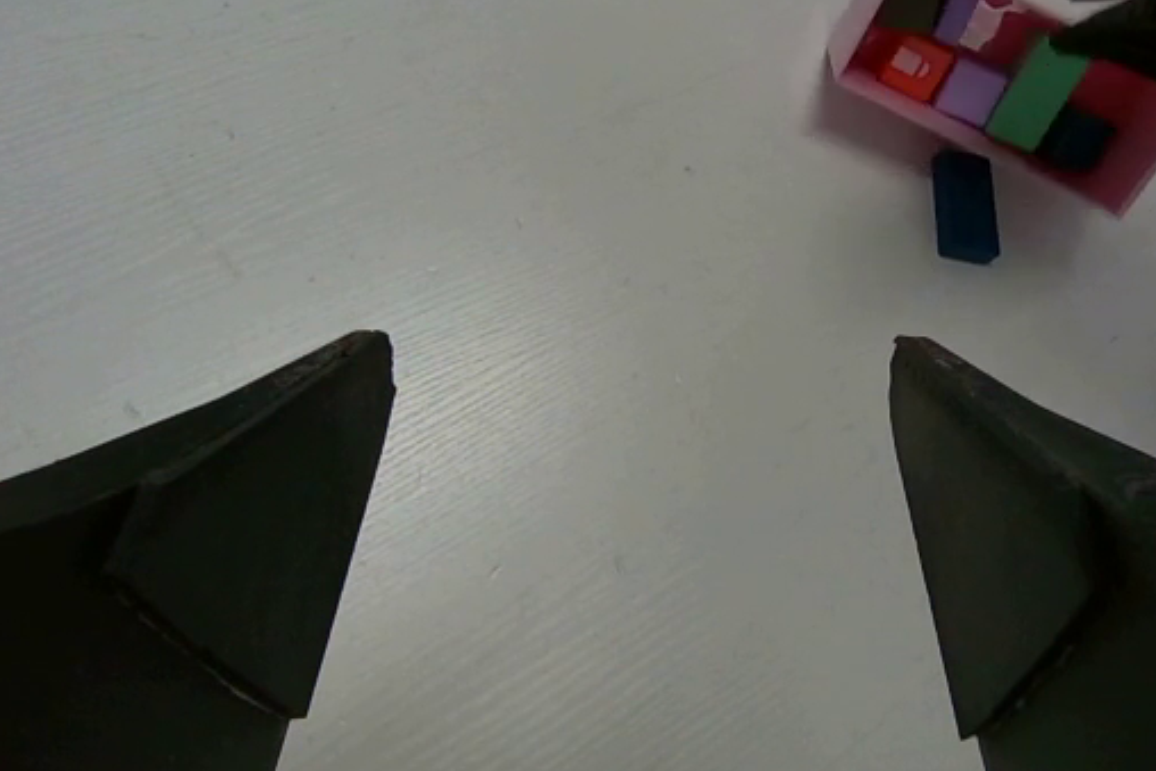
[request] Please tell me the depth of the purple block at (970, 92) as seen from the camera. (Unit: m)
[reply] 0.448 m
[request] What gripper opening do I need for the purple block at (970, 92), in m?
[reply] 0.028 m
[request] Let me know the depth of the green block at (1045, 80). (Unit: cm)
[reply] 43.6 cm
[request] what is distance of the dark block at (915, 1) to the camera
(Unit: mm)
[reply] 440 mm
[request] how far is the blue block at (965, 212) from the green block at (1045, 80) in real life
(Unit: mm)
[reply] 76 mm
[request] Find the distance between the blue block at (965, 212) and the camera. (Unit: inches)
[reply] 18.4 in
